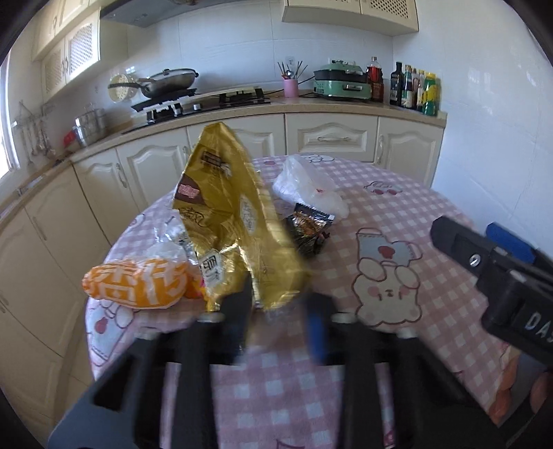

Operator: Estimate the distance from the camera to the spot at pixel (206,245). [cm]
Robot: ~16 centimeters
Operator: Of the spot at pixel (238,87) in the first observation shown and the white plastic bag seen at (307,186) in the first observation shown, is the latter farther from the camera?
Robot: No
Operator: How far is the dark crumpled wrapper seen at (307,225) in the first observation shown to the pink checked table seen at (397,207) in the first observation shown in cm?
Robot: ~16 centimeters
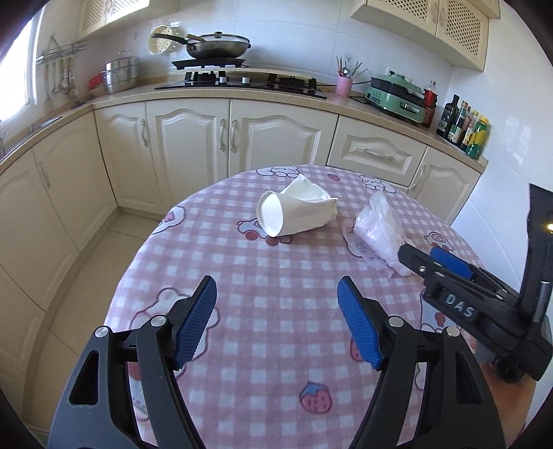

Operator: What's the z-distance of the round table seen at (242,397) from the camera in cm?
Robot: ~13 centimeters
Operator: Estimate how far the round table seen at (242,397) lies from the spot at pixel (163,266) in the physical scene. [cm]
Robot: ~15 centimeters
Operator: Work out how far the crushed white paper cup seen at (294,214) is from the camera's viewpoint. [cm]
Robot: ~23 centimeters
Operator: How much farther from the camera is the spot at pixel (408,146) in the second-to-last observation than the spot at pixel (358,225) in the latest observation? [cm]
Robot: 58 centimeters
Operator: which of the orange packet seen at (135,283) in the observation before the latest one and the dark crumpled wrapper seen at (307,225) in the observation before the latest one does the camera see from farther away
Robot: The dark crumpled wrapper
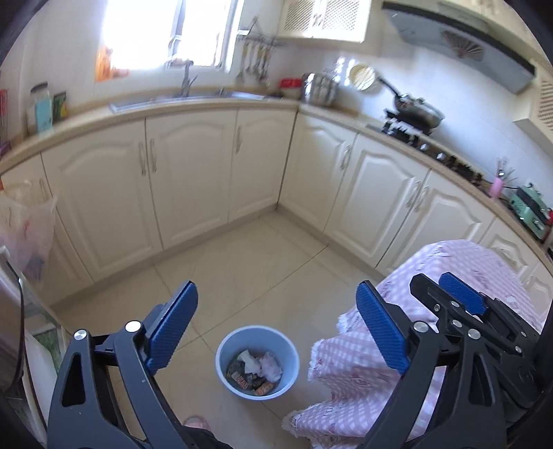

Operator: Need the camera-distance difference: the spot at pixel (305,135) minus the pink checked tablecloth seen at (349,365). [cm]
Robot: ~85 centimeters
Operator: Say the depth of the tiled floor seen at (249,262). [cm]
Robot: ~116 centimeters
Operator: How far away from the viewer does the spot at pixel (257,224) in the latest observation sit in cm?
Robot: ~143 centimeters
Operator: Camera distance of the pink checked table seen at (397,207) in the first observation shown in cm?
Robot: ~29 centimeters
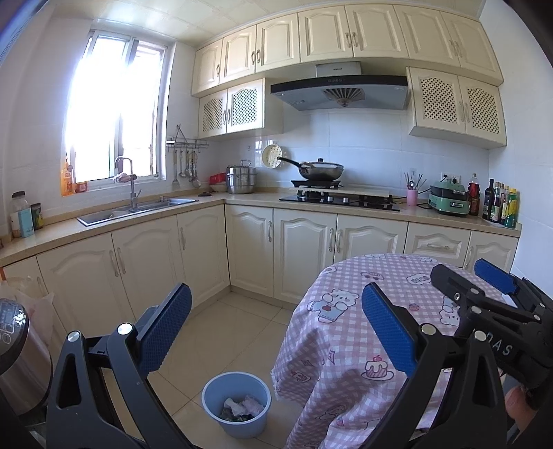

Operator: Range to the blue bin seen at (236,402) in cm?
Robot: ~65 centimeters
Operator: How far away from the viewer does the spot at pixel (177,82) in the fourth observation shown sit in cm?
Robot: ~150 centimeters
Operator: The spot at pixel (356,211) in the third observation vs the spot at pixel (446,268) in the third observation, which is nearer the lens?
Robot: The spot at pixel (446,268) in the third observation
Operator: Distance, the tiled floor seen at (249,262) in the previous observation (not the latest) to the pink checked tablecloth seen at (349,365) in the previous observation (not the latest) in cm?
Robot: ~89 centimeters
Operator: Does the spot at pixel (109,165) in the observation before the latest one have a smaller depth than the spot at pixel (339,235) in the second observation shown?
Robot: No
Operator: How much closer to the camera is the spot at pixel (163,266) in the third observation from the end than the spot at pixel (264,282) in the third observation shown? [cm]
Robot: 87 centimeters
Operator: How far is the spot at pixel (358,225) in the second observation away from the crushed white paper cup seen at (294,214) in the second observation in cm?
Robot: ~8 centimeters
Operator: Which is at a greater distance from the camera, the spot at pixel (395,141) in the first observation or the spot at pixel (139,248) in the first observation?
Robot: The spot at pixel (395,141) in the first observation
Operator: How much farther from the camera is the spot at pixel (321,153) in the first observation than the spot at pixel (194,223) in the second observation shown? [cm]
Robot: 60 centimeters
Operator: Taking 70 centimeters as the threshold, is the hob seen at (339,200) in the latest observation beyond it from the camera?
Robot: Yes
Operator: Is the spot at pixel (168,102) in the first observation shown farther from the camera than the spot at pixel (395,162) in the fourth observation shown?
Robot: No
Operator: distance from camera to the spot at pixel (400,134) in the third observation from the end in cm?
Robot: ~68 centimeters
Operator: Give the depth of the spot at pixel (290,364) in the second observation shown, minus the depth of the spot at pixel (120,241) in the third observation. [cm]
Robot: -62 centimeters
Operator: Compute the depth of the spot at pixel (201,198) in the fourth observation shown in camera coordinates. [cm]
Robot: ~152 centimeters
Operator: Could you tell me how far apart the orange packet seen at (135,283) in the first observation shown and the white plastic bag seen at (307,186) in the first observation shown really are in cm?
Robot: ~21 centimeters
